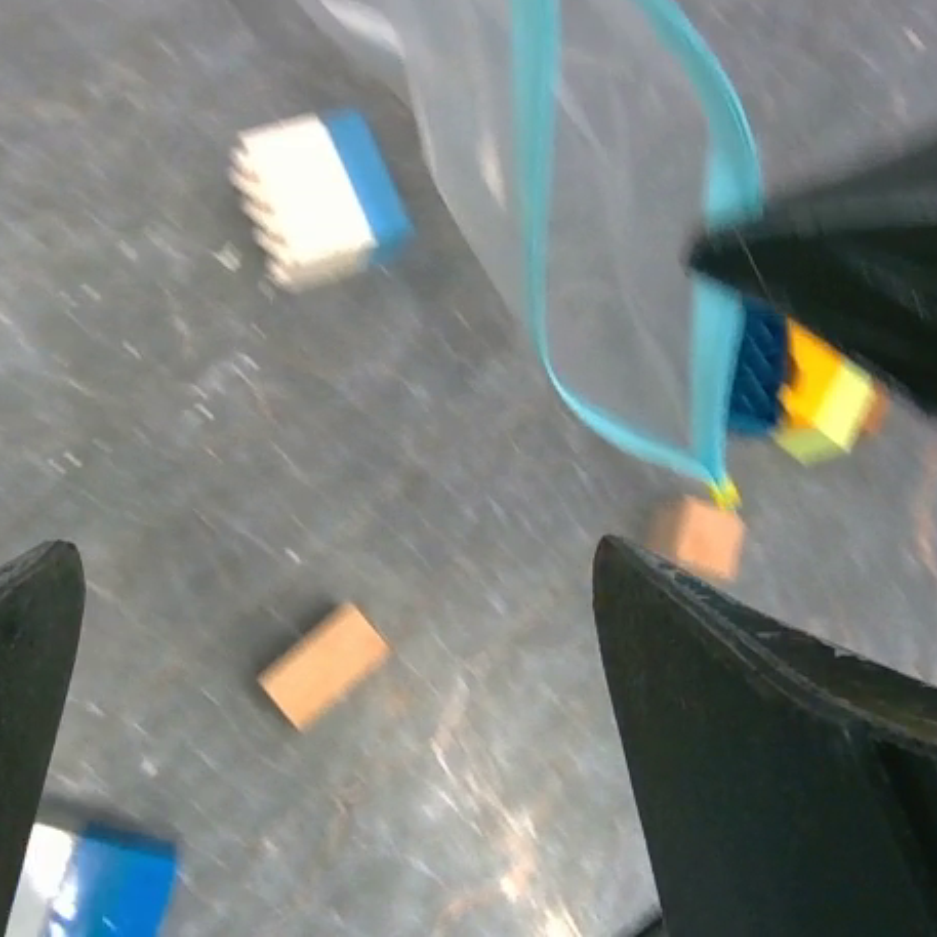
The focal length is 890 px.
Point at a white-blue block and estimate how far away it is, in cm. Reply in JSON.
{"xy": [310, 177], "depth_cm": 40.0}
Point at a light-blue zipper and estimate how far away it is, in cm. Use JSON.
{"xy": [726, 148], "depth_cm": 21.6}
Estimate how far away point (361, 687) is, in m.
0.385
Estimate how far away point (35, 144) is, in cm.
41.1
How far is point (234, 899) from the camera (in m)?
0.356
